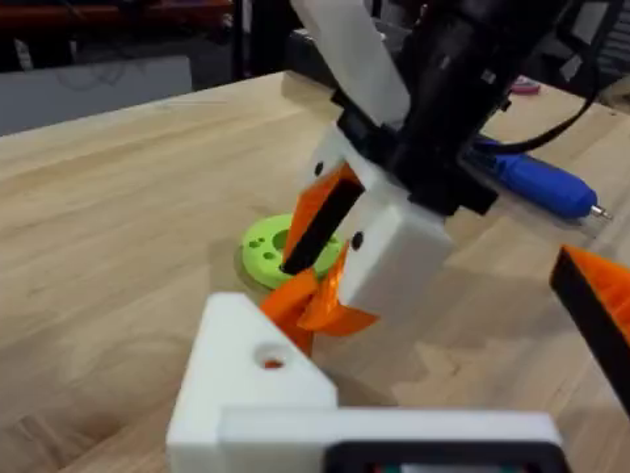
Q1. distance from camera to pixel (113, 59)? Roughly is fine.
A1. 147 centimetres.

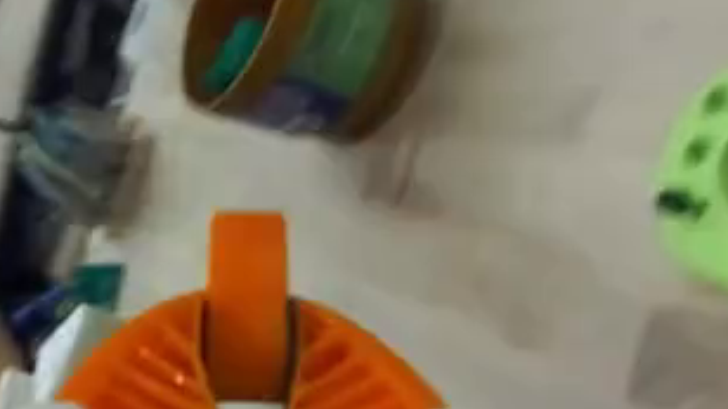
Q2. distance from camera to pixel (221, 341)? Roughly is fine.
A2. 18 centimetres.

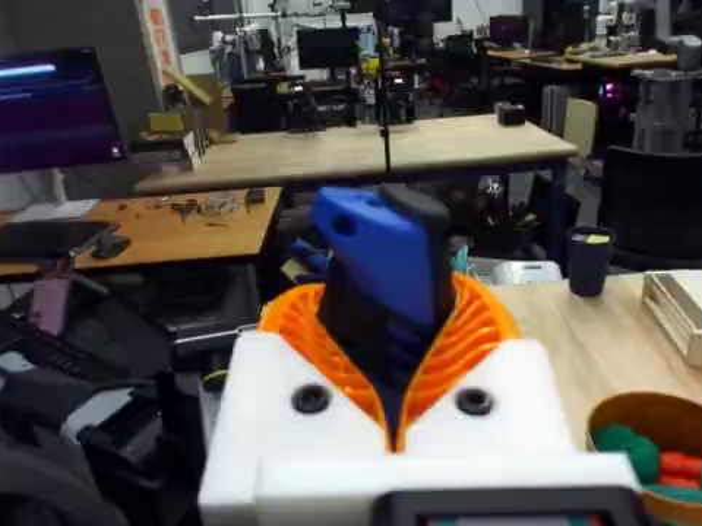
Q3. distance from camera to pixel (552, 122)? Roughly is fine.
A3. 377 centimetres.

